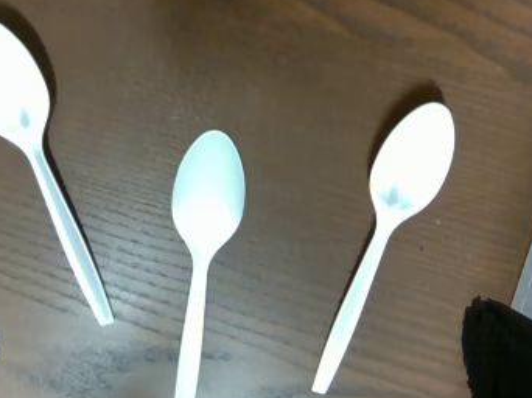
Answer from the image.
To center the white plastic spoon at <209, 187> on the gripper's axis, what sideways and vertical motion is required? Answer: Left 0.006 m, then down 0.060 m.
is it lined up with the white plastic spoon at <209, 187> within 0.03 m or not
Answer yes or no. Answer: No.
